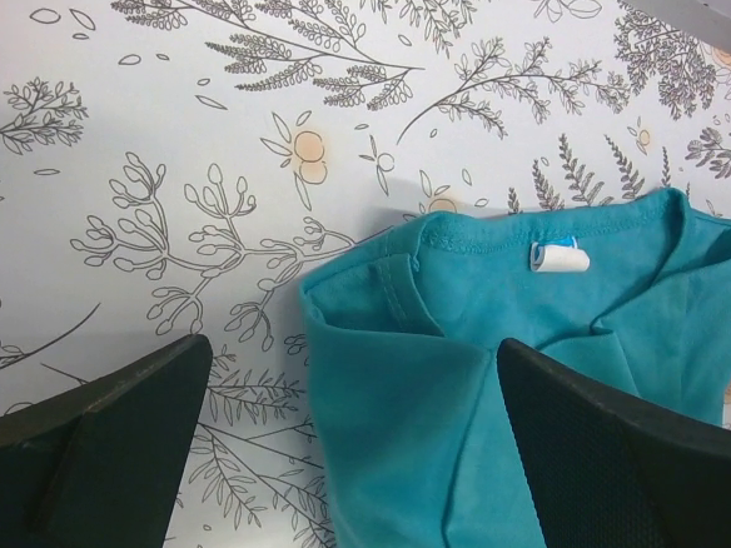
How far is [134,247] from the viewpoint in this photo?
0.461 feet

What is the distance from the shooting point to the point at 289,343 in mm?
164

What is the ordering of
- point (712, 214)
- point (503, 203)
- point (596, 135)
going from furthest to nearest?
point (712, 214) → point (596, 135) → point (503, 203)

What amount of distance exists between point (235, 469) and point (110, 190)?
0.10 m

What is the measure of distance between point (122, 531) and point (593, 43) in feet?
0.81

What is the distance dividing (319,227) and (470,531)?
0.455 feet

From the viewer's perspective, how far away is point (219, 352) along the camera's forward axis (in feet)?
0.51

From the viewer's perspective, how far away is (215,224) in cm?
15.1

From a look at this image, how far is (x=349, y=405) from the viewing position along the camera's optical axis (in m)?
0.16

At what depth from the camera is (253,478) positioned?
0.16 m

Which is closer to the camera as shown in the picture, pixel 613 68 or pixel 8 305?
pixel 8 305

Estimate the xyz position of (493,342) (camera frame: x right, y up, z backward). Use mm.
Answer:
(53, -28, -203)

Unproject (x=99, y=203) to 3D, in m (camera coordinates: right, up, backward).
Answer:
(-0.075, 0.020, -0.136)

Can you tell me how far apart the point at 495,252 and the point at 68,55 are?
0.511 feet

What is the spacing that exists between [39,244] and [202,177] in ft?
0.16

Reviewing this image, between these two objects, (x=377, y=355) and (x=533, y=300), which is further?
(x=533, y=300)

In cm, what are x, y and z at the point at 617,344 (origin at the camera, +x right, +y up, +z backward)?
(11.7, -3.3, -22.9)

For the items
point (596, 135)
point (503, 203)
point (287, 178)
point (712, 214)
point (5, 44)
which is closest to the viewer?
point (5, 44)

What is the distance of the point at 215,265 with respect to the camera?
0.497ft

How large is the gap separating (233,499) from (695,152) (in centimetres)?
27.6

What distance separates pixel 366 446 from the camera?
163 mm

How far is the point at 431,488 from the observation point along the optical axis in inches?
7.19

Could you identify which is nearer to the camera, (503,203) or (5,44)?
(5,44)
